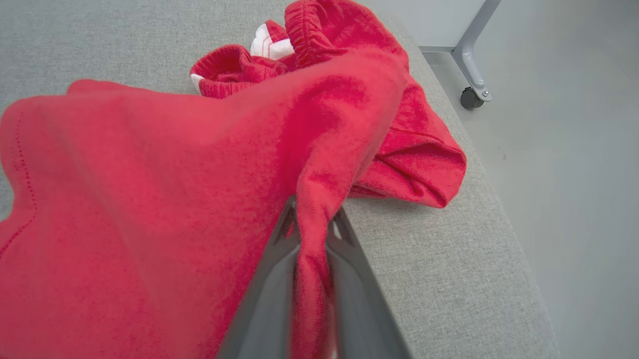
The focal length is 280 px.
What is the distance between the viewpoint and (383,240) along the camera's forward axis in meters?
0.20

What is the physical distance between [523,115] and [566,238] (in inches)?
16.52

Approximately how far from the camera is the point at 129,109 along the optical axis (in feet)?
0.42

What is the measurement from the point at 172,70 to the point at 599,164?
1177mm

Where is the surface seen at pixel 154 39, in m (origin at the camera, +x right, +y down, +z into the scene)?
(-0.144, -0.123, 0.237)

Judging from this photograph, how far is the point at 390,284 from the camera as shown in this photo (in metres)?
0.18

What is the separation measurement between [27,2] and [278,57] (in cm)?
25.2

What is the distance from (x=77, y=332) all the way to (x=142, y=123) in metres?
0.10

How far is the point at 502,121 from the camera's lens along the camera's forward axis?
2.992ft

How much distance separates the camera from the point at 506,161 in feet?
2.71

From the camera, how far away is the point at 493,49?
43.80 inches

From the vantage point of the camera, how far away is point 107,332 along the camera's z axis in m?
0.12

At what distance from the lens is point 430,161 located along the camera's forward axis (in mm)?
191

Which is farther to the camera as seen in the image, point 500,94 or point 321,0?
point 500,94

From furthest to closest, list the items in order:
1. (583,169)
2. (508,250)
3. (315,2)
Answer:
(583,169)
(508,250)
(315,2)

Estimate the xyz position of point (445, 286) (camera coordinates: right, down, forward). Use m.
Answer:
(0.082, 0.071, 0.190)

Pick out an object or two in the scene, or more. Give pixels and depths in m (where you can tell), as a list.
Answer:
- garment (164,203)
- wheeled leg (473,96): 0.869 m

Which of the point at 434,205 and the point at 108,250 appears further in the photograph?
the point at 434,205
